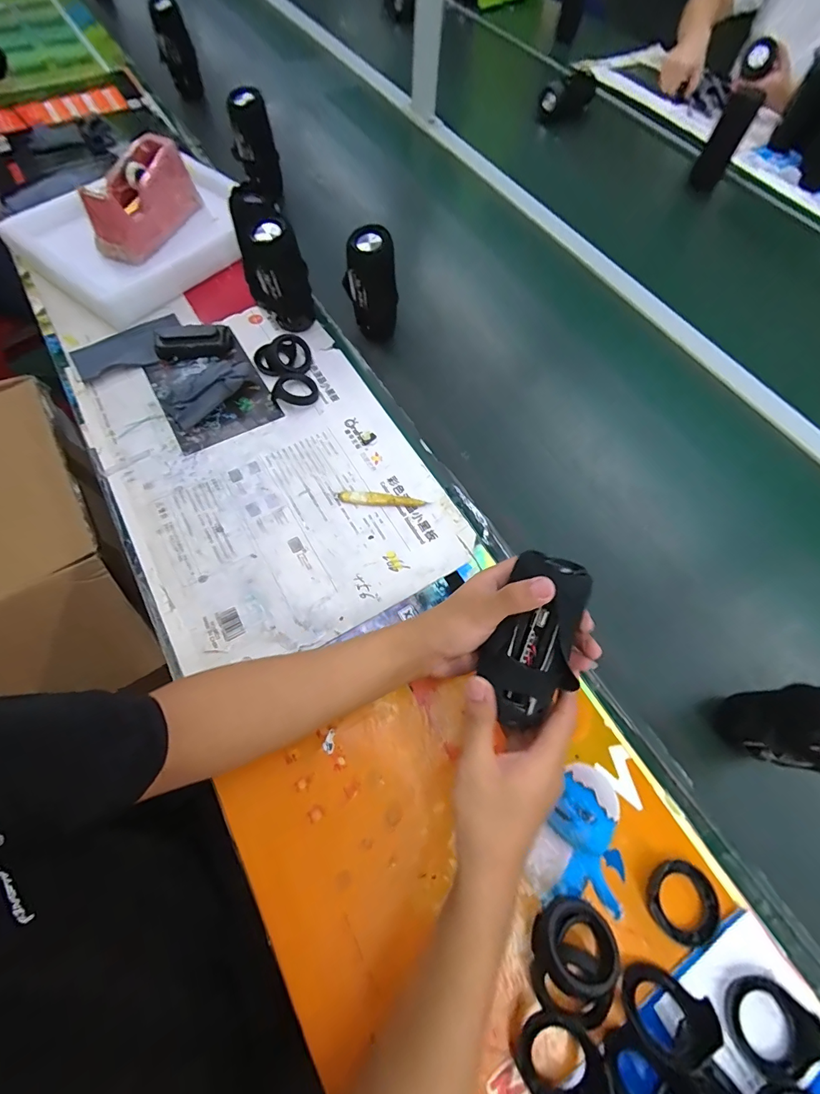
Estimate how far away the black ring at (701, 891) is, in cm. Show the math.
Edges: (683, 860), (683, 946)
Real span ≈ 7.7 cm
Span in pixels = 946 - 860 = 86 px
Focal length ≈ 430 px
Depth = focal length * real span / span in pixels = 430 * 7.7 / 86 = 38.5 cm
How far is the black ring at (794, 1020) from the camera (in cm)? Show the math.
Edges: (766, 976), (767, 1082)
Real span ≈ 8.5 cm
Span in pixels = sqrt((767 - 766)^2 + (1082 - 976)^2) = 106 px
Depth = focal length * real span / span in pixels = 430 * 8.5 / 106 = 34.5 cm
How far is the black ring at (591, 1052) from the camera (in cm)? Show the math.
Edges: (513, 1057), (604, 1057)
Real span ≈ 7.0 cm
Span in pixels = 604 - 513 = 91 px
Depth = focal length * real span / span in pixels = 430 * 7.0 / 91 = 33.1 cm
